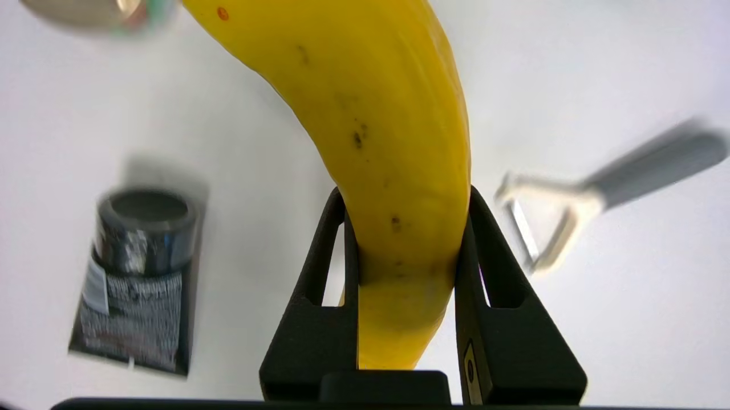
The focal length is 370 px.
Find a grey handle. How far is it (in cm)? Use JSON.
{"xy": [696, 151], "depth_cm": 23.3}
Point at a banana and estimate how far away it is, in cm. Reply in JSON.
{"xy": [353, 58], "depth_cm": 6.9}
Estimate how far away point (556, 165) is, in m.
0.249
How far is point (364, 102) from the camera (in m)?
0.073
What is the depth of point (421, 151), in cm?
7.9
